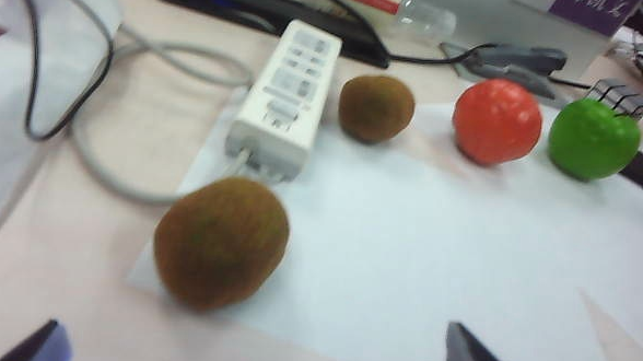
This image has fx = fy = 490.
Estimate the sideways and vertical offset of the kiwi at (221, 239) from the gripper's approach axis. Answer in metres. It's 0.029 m to the left and 0.074 m down in the gripper's frame.
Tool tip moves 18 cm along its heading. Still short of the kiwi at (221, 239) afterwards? no
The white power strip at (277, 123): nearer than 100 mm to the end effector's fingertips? no
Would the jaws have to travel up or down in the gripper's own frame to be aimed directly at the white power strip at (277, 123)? Go down.
